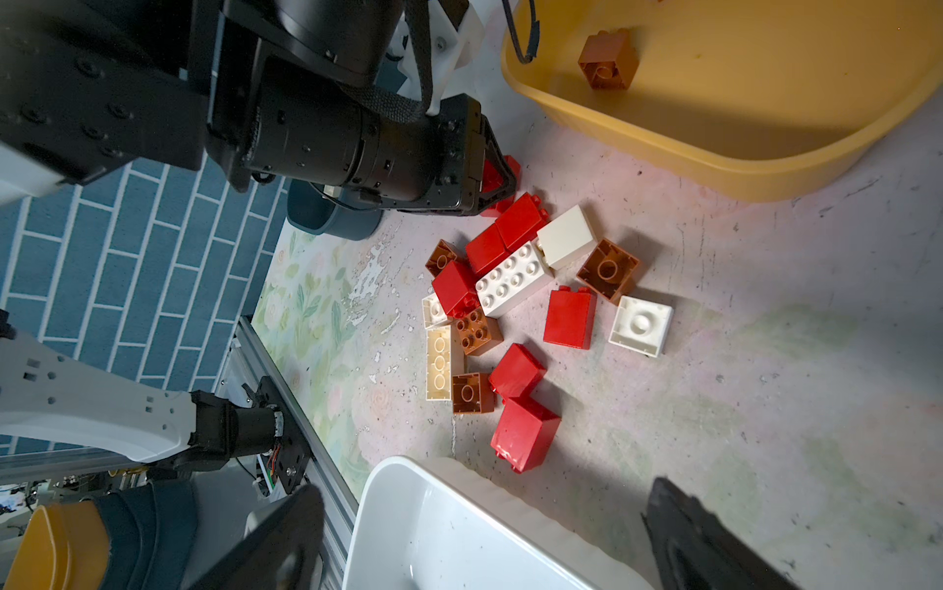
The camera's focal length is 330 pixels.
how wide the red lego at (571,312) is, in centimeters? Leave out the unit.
3
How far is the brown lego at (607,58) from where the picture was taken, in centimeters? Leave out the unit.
24
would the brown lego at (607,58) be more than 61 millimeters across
no
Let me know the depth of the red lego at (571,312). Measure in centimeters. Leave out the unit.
25
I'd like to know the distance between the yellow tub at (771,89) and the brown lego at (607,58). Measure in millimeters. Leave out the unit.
104
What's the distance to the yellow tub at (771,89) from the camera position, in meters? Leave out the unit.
0.21
